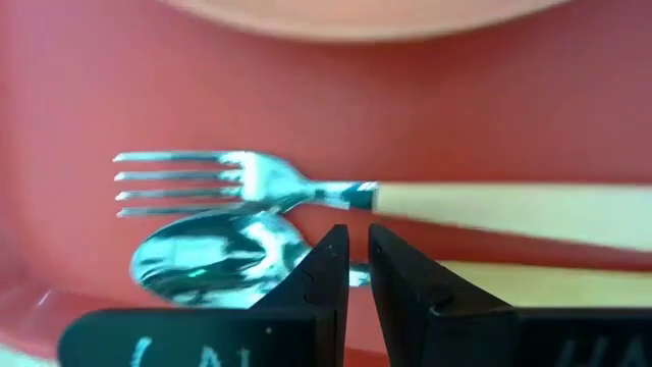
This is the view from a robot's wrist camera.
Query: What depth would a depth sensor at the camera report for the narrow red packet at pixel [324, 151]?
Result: The camera can't see the narrow red packet from here.
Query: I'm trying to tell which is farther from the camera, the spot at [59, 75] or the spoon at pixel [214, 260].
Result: the spot at [59, 75]
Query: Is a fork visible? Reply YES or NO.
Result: YES
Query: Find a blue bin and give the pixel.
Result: The camera can't see the blue bin from here.
